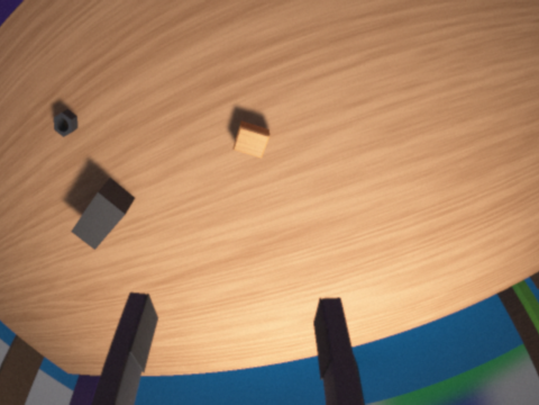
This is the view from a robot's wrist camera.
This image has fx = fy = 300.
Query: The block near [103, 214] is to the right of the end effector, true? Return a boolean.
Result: false
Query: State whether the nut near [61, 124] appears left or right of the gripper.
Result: left
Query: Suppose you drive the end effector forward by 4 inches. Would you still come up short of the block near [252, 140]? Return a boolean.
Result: true
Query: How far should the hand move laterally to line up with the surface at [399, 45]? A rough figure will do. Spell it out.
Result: right by six inches
